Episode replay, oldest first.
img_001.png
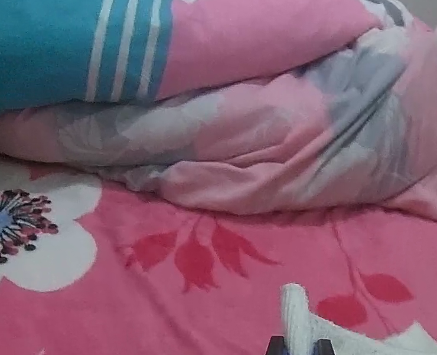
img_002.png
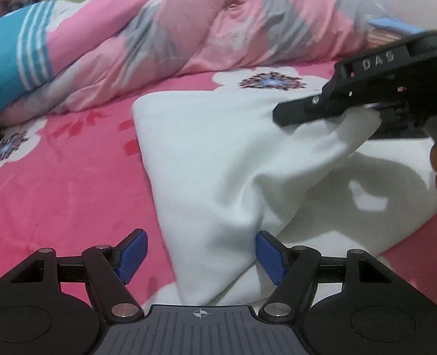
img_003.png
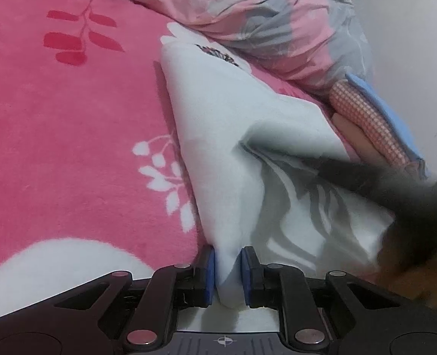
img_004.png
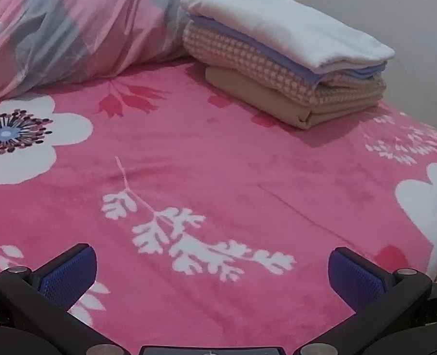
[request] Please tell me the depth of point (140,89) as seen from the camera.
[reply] 0.585 m.
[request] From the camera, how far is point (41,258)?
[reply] 0.278 m.
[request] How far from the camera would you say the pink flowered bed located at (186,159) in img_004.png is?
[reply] 0.430 m.
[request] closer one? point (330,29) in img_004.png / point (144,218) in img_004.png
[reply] Point (144,218) in img_004.png.
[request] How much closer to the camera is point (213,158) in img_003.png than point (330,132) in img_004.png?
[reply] 0.335 m.
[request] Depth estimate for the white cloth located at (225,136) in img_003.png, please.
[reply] 0.199 m.
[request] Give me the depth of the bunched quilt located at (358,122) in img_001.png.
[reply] 0.459 m.
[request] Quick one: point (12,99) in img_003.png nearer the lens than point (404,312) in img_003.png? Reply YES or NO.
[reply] NO.
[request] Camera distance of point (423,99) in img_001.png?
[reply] 0.475 m.
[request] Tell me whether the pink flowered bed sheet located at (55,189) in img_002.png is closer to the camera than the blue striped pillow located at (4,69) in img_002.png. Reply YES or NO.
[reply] YES.
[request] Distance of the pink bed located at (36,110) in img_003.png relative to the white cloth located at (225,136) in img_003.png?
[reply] 0.133 m.
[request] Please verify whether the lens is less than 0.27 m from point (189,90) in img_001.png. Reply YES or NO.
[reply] NO.
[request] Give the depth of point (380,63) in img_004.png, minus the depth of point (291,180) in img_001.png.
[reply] 0.098 m.
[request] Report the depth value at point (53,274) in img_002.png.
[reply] 0.071 m.
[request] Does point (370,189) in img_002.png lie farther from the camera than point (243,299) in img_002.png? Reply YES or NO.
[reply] YES.
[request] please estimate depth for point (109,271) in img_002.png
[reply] 0.080 m.
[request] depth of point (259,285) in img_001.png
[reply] 0.352 m.
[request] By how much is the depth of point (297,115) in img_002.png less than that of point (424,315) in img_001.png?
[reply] 0.174 m.
